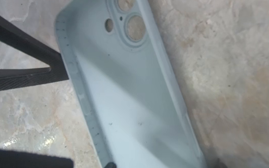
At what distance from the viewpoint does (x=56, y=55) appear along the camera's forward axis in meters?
0.13

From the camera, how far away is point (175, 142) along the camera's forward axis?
0.334ft

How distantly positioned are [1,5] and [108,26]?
0.13 m

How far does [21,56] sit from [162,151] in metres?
0.15

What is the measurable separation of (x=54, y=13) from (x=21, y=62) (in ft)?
0.22

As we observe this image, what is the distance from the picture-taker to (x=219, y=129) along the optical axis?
8.8 centimetres

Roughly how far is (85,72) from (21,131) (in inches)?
4.83

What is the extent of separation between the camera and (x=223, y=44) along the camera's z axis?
78 mm

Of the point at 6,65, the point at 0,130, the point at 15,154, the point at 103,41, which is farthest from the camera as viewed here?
the point at 0,130

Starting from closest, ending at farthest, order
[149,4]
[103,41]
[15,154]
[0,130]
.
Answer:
[15,154] < [149,4] < [103,41] < [0,130]

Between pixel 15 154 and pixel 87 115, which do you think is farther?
pixel 87 115

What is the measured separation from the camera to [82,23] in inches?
4.96

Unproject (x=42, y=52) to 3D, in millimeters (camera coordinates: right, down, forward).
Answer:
(-60, -20, 128)

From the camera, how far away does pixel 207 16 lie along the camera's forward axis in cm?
8.0

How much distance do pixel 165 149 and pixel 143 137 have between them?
1.6 centimetres

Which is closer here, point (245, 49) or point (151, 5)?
point (245, 49)

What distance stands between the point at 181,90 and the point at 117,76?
0.145ft

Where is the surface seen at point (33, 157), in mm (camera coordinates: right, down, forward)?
(-36, 25, 73)

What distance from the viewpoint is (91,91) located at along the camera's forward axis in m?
0.13

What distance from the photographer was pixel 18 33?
4.78 inches

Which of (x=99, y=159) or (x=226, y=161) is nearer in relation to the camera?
(x=226, y=161)

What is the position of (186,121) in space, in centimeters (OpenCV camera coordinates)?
(2.9, 2.0, 9.3)

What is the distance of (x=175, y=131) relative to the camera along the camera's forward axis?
3.96 inches
